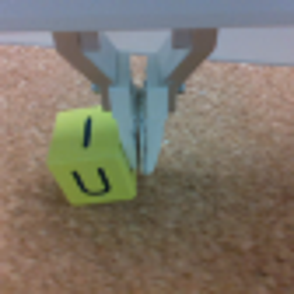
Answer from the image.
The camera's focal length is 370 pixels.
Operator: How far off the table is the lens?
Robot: The camera is at 162 mm.
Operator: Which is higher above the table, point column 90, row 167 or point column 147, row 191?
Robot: It's point column 90, row 167.
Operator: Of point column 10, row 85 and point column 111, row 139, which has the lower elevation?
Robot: It's point column 10, row 85.
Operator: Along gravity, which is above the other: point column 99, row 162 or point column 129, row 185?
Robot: It's point column 99, row 162.
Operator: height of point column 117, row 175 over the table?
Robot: It's 24 mm up.
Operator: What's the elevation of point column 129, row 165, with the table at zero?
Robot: It's 15 mm up.
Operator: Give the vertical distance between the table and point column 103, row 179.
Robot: It's 24 mm up.
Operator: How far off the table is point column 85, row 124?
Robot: It's 41 mm up.
